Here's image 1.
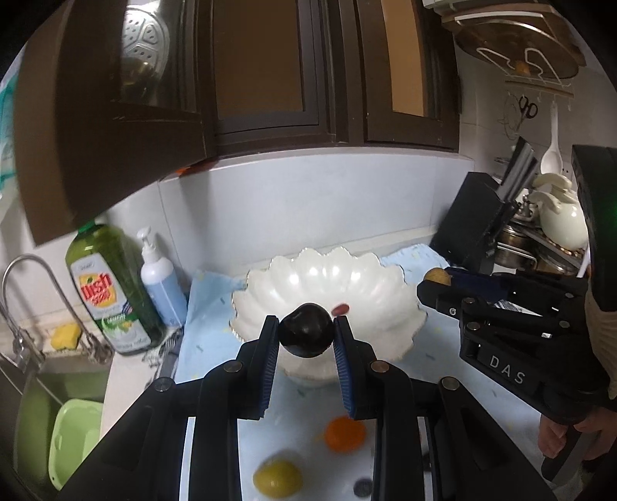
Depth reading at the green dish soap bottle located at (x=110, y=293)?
Approx. 25.5 cm

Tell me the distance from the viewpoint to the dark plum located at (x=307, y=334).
Approx. 11.0 cm

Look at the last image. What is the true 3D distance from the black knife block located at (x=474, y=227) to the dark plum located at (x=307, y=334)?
Approx. 47.8 cm

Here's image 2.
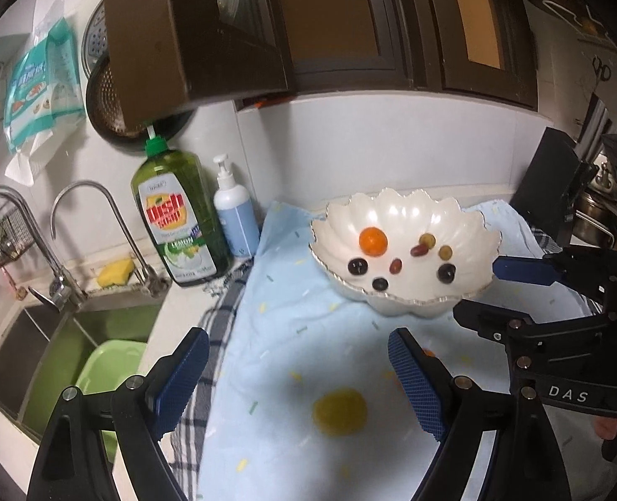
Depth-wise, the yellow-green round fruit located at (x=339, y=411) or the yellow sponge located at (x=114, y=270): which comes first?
The yellow-green round fruit

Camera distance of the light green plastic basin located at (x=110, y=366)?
Approx. 43.9 cm

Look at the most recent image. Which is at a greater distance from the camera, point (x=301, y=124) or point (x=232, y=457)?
Point (x=301, y=124)

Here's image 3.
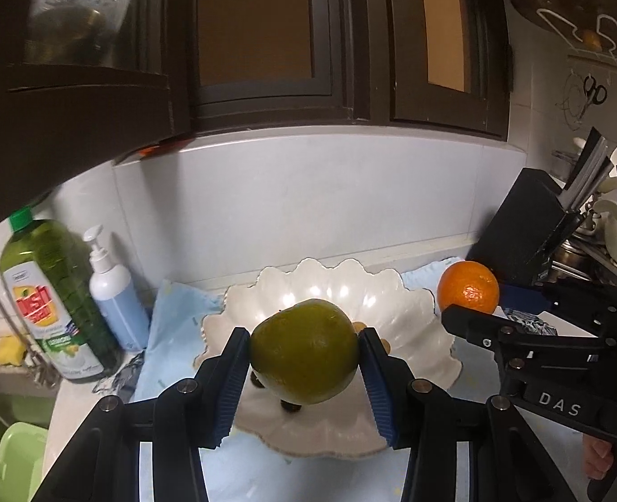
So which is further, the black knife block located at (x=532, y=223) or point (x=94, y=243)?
The black knife block located at (x=532, y=223)

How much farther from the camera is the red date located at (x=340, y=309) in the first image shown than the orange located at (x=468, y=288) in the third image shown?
23.5 cm

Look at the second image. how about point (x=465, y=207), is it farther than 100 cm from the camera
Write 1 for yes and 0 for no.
0

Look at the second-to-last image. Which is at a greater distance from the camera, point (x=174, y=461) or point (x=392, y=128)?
Point (x=392, y=128)

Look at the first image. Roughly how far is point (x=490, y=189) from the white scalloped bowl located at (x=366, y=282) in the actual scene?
Approx. 31.7 cm

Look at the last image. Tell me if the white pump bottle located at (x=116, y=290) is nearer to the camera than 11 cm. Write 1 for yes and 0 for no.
0

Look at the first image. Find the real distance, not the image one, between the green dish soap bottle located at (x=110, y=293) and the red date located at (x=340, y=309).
Approx. 36.4 cm

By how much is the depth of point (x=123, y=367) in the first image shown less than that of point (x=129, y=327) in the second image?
15.0 cm

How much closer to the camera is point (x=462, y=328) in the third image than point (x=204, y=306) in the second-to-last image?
22.4 cm

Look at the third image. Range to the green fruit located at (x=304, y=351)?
Approx. 9.6 cm

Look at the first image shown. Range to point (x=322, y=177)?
Approx. 41.1 cm

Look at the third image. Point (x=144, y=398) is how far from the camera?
Approx. 25.4 cm

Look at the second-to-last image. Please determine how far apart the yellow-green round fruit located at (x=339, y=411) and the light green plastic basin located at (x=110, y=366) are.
Approx. 59.2 cm

